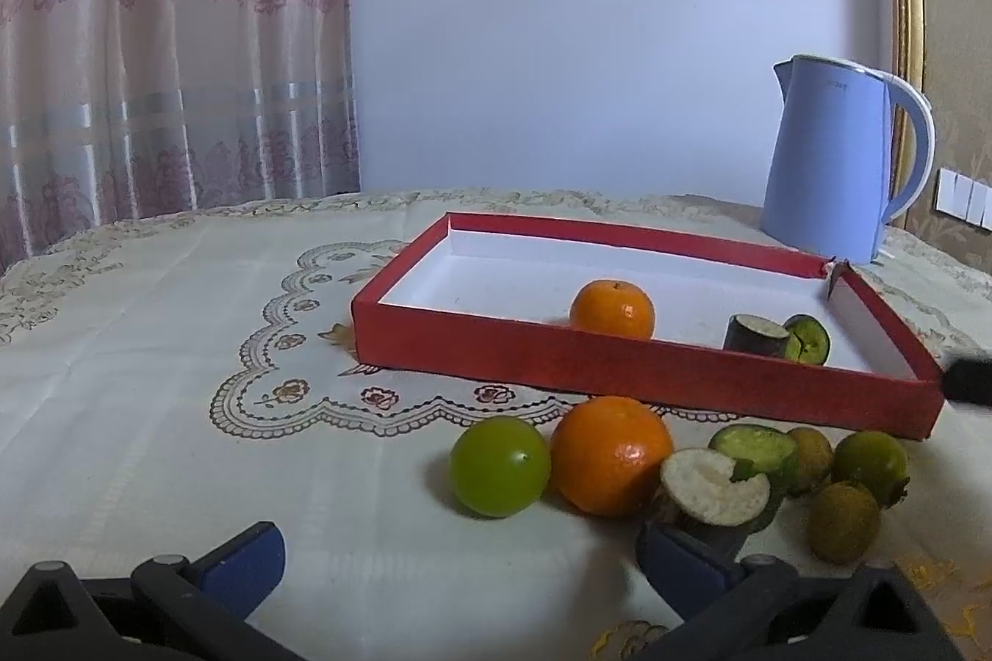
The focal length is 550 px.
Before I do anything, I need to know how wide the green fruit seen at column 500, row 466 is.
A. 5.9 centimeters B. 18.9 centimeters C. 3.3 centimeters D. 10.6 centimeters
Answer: C
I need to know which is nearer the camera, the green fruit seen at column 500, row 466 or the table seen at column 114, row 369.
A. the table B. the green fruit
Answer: B
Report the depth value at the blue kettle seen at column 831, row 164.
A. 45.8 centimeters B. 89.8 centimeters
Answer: A
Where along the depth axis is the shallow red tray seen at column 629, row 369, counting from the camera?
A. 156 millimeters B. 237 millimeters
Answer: B
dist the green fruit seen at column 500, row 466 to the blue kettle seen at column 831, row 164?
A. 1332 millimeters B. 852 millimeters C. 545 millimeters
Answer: C
